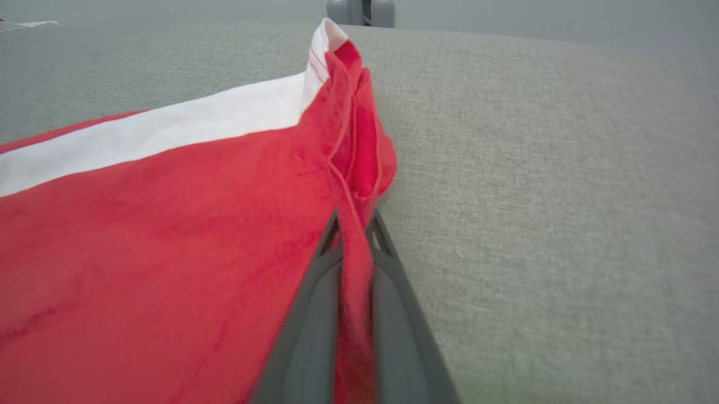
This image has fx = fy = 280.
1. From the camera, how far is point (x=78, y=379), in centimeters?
9.4 cm
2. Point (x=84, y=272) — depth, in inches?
4.5 in
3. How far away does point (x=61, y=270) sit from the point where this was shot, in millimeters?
114 mm
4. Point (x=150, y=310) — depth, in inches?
4.1 in
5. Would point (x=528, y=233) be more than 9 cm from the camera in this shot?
Yes
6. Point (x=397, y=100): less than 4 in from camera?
No
